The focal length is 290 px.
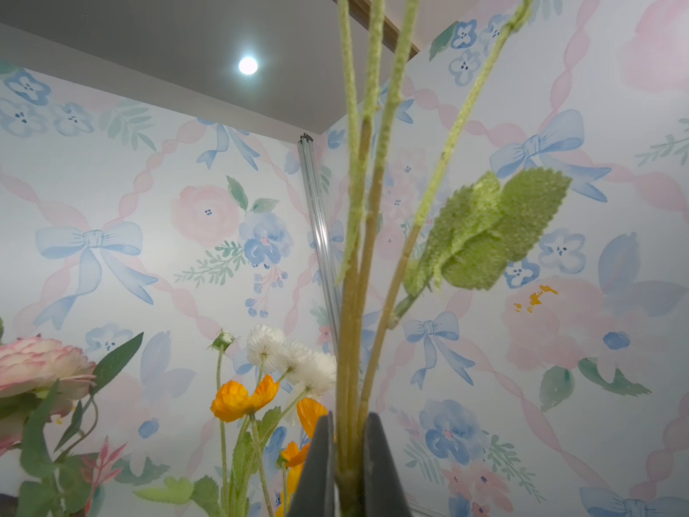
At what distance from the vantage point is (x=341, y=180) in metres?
0.841

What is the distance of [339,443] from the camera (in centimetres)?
8.7

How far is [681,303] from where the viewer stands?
0.408m

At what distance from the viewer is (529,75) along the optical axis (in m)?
0.512

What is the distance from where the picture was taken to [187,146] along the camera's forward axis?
0.672 m

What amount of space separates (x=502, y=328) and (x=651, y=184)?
1.004ft

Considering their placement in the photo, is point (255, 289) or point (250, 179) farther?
point (250, 179)

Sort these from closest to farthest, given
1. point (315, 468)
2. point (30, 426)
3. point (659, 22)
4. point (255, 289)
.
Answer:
point (315, 468)
point (30, 426)
point (659, 22)
point (255, 289)

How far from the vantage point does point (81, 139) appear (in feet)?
1.752

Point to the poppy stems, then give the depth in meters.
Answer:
(353, 403), 0.092 meters

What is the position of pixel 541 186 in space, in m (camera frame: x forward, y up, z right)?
(0.105, 0.024, 0.072)

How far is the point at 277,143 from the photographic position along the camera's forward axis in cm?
85.7

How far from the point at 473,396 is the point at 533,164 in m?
0.451

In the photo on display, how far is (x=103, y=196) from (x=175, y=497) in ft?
1.800

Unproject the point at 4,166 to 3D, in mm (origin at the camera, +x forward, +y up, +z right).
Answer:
(457, 134, -531)

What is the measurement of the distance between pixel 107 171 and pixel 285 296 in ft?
1.446

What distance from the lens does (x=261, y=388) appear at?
0.231 meters

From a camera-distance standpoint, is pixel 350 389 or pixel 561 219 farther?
pixel 561 219
